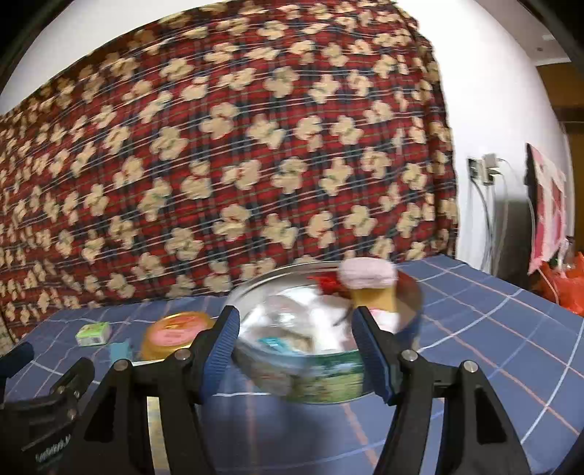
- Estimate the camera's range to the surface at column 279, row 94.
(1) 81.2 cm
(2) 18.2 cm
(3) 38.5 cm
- 3
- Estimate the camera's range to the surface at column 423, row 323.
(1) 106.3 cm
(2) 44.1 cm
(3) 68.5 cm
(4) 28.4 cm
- 4
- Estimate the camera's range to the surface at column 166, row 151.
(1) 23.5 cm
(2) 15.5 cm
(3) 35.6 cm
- 3
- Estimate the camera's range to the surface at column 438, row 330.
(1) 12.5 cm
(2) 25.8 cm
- 2
